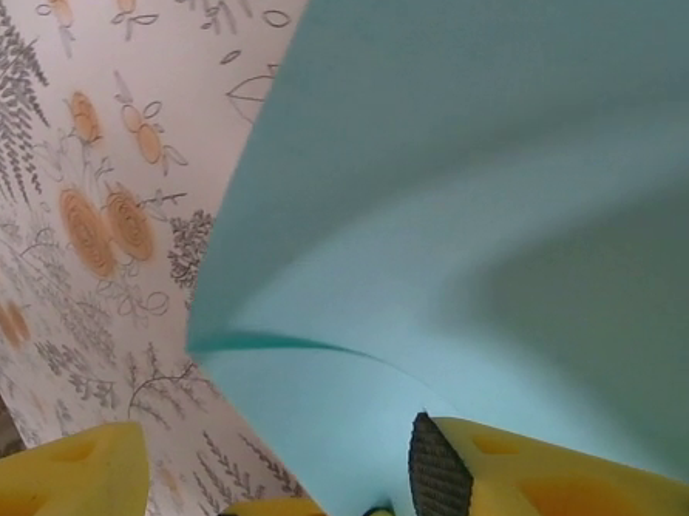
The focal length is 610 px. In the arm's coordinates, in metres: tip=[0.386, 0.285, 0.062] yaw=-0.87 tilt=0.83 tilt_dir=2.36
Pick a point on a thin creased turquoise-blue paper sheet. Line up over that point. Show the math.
Thin creased turquoise-blue paper sheet: pixel (493, 218)
Where the gripper would land: (450, 315)
Gap right in the image ≈ 0.005 m
Gap up in the image ≈ 0.025 m
Image right, in the arm's axes = (cos(yaw), sin(yaw)) = (cos(-0.87), sin(-0.87)) = (0.645, -0.764)
Image up, in the arm's axes = (-sin(yaw), cos(yaw)) = (0.764, 0.645)
Move = gap right × image right + gap up × image up = 0.005 × (0.645, -0.764) + 0.025 × (0.764, 0.645) = (0.022, 0.012) m
New position = tip + move = (0.386, 0.285) + (0.022, 0.012) = (0.408, 0.297) m
Distance to move = √(0.022² + 0.012²) = 0.025 m
Already lined up (within 0.02 m)? 0.025 ≥ 0.02, so no
